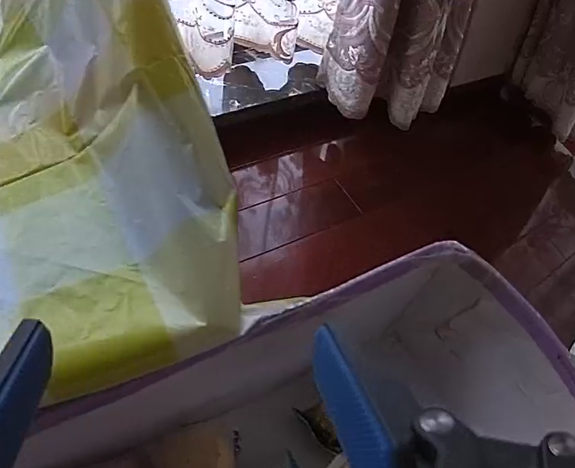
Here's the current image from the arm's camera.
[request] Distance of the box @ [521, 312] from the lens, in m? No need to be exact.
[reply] Roughly 0.25 metres.
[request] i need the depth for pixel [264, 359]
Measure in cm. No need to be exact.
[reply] Around 26 centimetres.
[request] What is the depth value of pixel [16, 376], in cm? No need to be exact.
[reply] 8 centimetres or so.
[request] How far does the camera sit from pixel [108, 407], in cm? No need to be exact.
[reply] It's about 20 centimetres away.
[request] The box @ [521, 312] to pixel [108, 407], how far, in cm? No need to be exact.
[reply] roughly 23 centimetres
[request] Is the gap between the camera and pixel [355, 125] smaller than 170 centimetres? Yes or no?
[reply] yes
